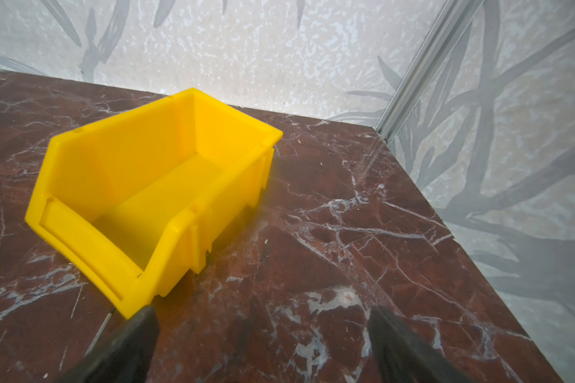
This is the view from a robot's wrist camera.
How far to the side of the end effector does the small bright yellow plastic bin at x=150, y=177 lie?
Options: left: 5.0 inches | right: 5.0 inches
-> left: 5.0 inches
Still short of the small bright yellow plastic bin at x=150, y=177 after the jaws advance 4 inches straight ahead?
Options: No | Yes
-> Yes
